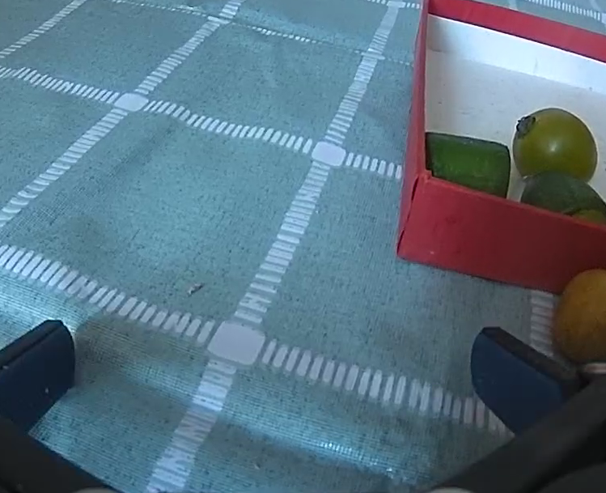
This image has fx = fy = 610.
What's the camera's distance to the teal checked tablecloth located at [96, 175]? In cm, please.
21.4
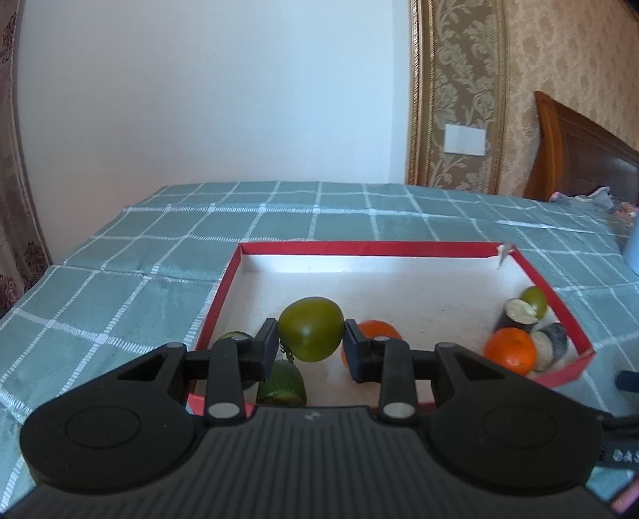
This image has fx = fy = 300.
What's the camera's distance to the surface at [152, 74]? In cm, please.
60.4
